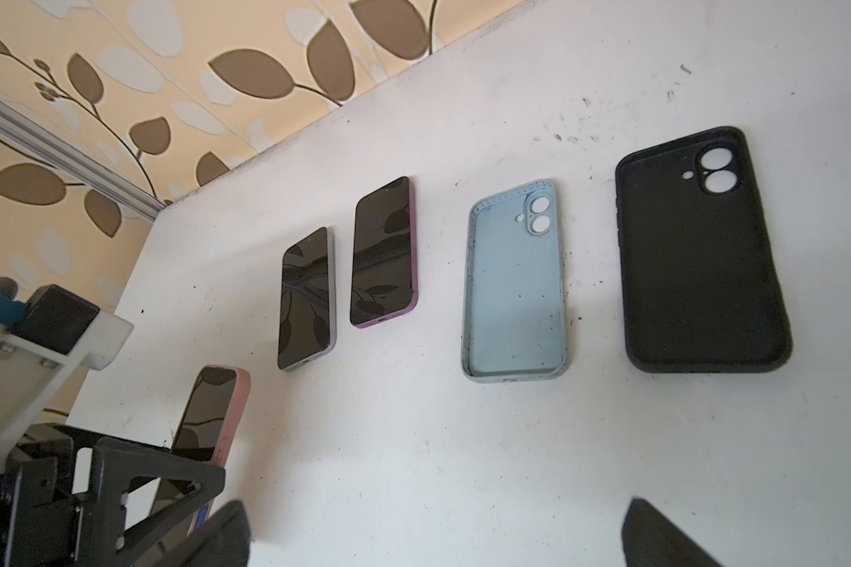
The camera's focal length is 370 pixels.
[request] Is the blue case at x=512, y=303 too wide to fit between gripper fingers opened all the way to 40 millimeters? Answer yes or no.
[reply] Yes.
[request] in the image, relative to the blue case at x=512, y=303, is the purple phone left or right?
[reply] Left.
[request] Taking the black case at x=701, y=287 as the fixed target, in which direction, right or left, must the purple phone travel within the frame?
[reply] Right.
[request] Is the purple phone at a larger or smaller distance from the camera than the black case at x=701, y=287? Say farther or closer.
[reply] Farther.
